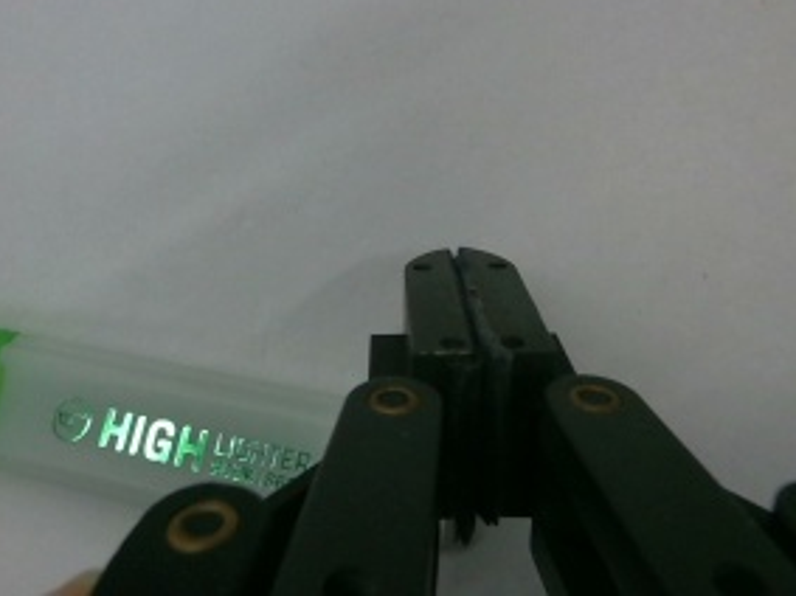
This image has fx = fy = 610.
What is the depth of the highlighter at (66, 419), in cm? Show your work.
Physical size ≈ 2.5 cm
Edges: (55, 480), (81, 347)
Apparent size = sqrt((81 - 55)^2 + (480 - 347)^2) = 136 px
Depth = focal length * physical size / apparent size = 610 * 2.5 / 136 = 11.2 cm
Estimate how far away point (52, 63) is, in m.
0.146
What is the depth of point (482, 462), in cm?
8.0
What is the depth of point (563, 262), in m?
0.119
